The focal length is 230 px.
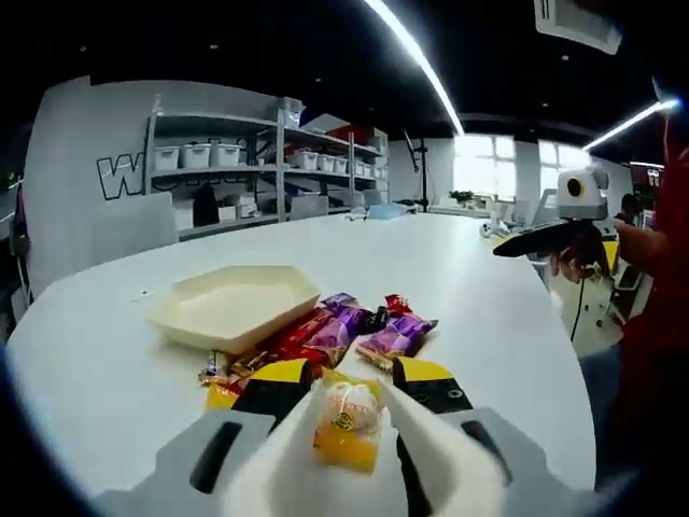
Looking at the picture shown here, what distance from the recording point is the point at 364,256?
1.640ft

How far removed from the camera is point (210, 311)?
242mm

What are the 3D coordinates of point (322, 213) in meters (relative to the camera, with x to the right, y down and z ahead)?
(-0.320, -0.546, 2.673)

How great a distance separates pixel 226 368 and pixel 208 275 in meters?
0.20

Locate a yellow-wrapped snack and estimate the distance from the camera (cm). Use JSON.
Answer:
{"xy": [347, 422], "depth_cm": 10.3}

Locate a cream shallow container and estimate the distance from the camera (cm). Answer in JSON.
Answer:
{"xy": [231, 303], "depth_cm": 26.7}

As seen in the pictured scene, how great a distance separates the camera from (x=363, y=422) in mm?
105

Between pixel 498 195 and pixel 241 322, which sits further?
pixel 498 195

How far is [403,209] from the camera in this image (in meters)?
1.50

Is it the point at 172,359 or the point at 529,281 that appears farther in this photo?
the point at 529,281

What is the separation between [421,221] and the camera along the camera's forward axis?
1.21m

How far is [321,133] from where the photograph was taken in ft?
9.13

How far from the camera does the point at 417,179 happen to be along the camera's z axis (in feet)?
15.62

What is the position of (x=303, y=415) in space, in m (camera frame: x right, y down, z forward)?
(-0.015, 0.051, 0.061)

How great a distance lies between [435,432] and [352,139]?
12.659 ft

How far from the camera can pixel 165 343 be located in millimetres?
175

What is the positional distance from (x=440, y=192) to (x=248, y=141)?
4.28 meters

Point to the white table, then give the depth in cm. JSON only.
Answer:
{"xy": [462, 270], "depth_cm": 39.5}

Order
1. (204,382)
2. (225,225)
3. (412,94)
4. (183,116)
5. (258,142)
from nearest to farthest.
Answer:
(204,382) → (183,116) → (225,225) → (258,142) → (412,94)

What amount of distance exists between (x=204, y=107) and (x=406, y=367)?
3.11 meters
